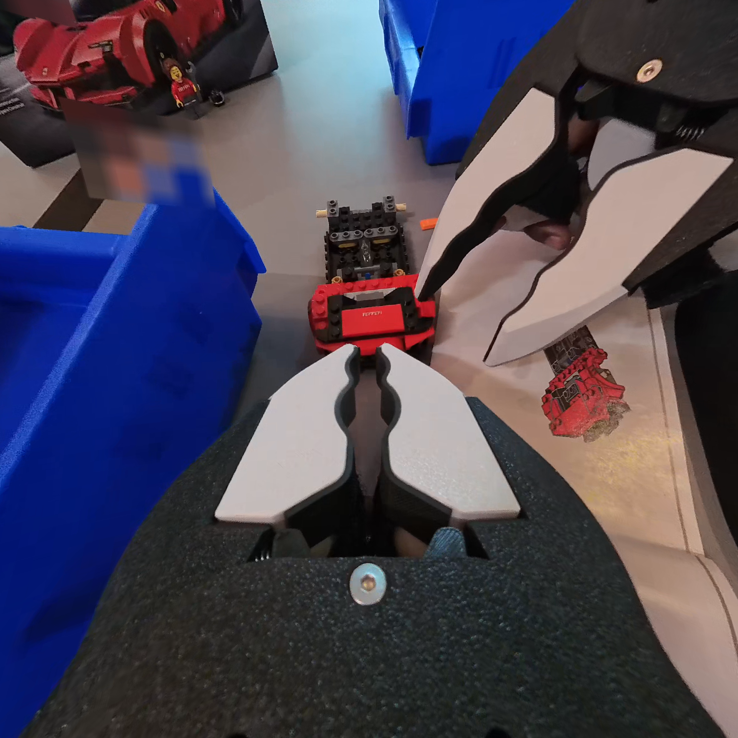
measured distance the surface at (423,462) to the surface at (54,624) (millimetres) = 105
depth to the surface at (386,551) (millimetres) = 144
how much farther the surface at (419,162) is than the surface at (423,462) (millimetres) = 184
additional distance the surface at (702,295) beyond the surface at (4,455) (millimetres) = 110
